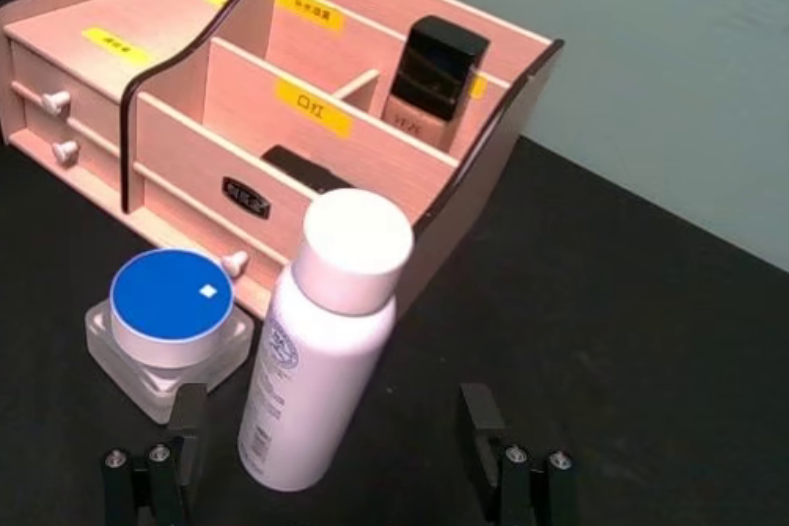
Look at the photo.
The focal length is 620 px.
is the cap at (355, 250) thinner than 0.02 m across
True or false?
False.
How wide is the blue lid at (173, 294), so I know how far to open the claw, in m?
Approximately 0.052 m.
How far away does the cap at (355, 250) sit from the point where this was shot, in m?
Approximately 0.186 m.
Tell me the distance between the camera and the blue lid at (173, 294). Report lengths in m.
Approximately 0.273 m.
